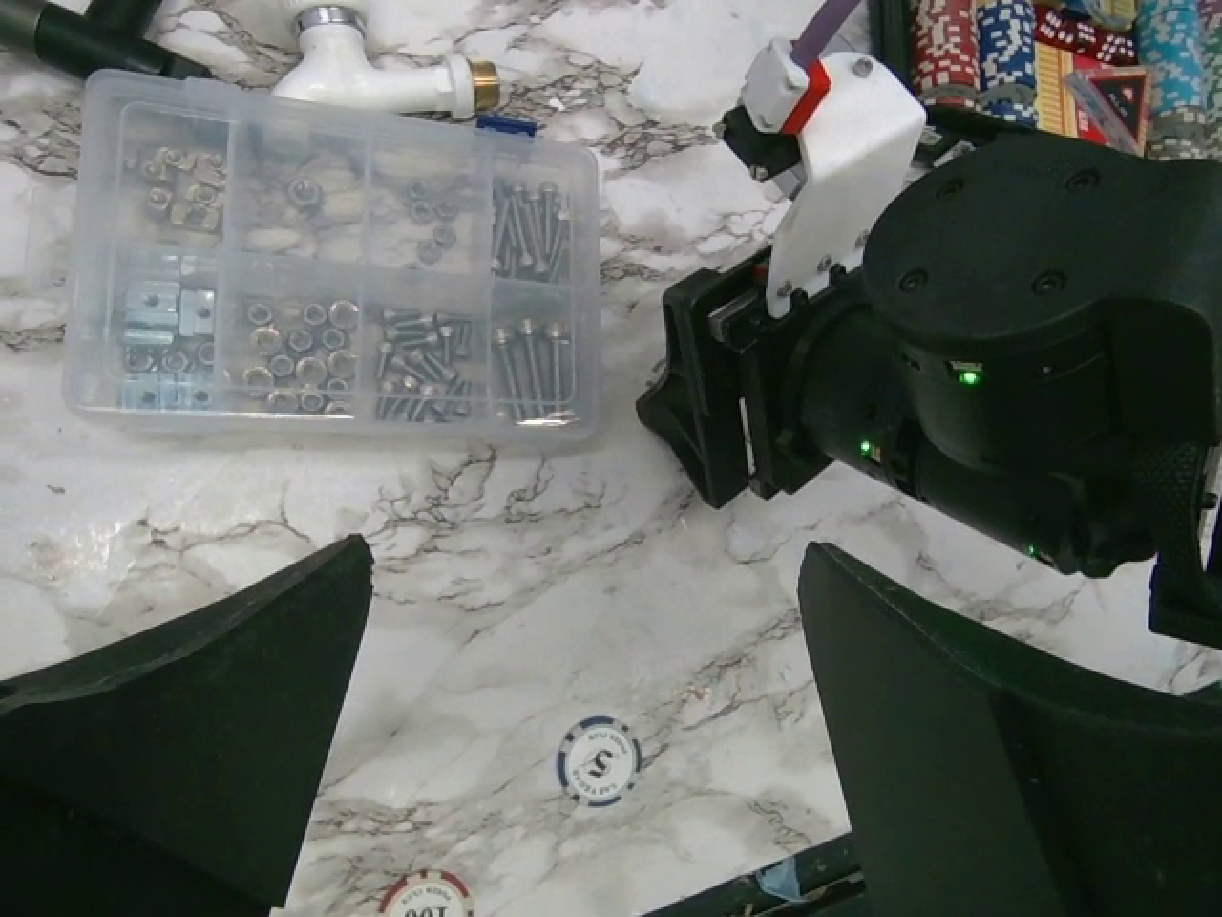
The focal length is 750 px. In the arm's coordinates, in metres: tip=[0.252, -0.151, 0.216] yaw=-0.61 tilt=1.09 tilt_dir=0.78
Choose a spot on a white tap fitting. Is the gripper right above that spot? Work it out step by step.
White tap fitting: pixel (333, 75)
Going straight down, the gripper lands at: (459, 586)
Error right in the picture ≈ -0.068 m
Error up in the picture ≈ 0.220 m
Picture right, in the arm's axes = (cos(yaw), sin(yaw)) = (cos(-0.61), sin(-0.61)) = (0.820, -0.573)
Picture up, in the arm's axes = (-sin(yaw), cos(yaw)) = (0.573, 0.820)
Move = error right × picture right + error up × picture up = -0.068 × (0.820, -0.573) + 0.220 × (0.573, 0.820) = (0.070, 0.219) m
New position = tip + move = (0.252, -0.151) + (0.070, 0.219) = (0.322, 0.068) m
Length of the move = √(0.070² + 0.219²) = 0.230 m
Lined up (within 0.02 m)? 0.230 ≥ 0.02, so no
